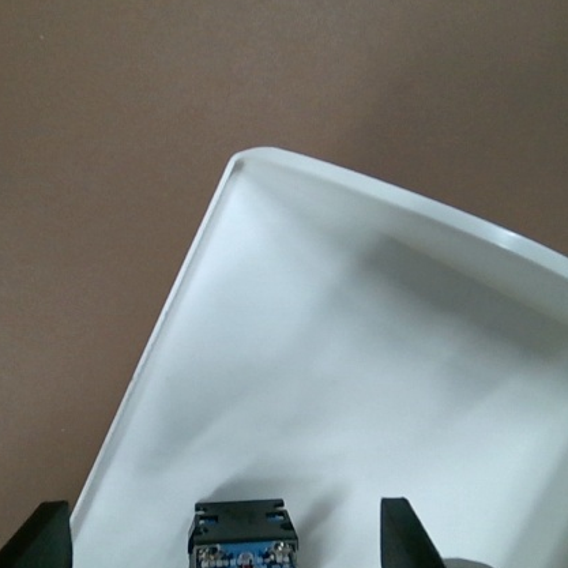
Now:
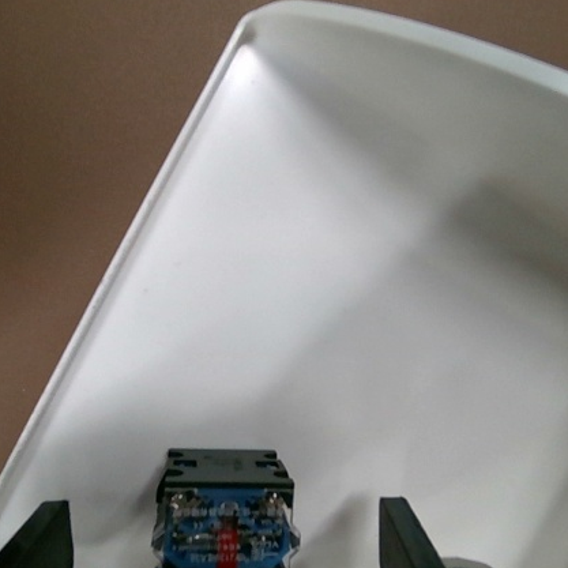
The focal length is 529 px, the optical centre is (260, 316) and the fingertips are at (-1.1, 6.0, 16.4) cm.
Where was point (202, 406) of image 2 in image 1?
[220, 468]
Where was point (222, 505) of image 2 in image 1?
[240, 556]
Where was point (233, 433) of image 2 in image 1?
[247, 488]
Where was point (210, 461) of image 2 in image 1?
[229, 515]
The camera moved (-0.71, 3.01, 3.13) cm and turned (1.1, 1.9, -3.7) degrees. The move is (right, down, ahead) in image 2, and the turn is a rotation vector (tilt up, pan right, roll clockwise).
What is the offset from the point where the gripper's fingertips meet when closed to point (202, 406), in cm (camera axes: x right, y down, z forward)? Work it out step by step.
Match in image 1: (220, 468)
Lens distortion: small
Without the rotation = (220, 468) rotated by (-1.1, -1.9, 3.7) degrees = (192, 476)
Shift in y = 476 - 406 = 70 px
Pixels from centre = 476 - 316 = 160 px
Depth = (focal length * move down - pixels from centre * move ahead) / shift = (529 * 3.01 - 160 * 3.13) / 70 = (1592.29 - 500.8) / 70 = 1091.49 / 70 = 15.6 cm
Right of the camera = (x - centre x) * depth / focal length = (202 - 260) * 15.6 / 529 = -1.7 cm
Down from the camera = (y - centre y) * depth / focal length = (406 - 316) * 15.6 / 529 = 2.7 cm
From the fingertips = (right, down, depth) - fingertips = (-1.7, 2.7, 15.6) - (-1.1, 6.0, 16.4) = (-0.6, -3.3, -0.8) cm
Would the fingertips close on that exact spot? no
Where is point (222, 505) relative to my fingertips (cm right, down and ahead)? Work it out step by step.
Match in image 1: (240, 556)
Lens distortion: small
Without the rotation = (240, 556) rotated by (-1.1, -1.9, 3.7) degrees = (206, 567)
Shift in y = 567 - 505 = 62 px
Pixels from centre = 567 - 316 = 251 px
Depth = (focal length * move down - pixels from centre * move ahead) / shift = (529 * 3.01 - 251 * 3.13) / 62 = (1592.29 - 785.63) / 62 = 806.66 / 62 = 13.0 cm
Right of the camera = (x - centre x) * depth / focal length = (222 - 260) * 13.0 / 529 = -0.9 cm
Down from the camera = (y - centre y) * depth / focal length = (505 - 316) * 13.0 / 529 = 4.6 cm
From the fingertips = (right, down, depth) - fingertips = (-0.9, 4.6, 13.0) - (-1.1, 6.0, 16.4) = (0.2, -1.4, -3.4) cm
Would the fingertips close on that exact spot? maybe
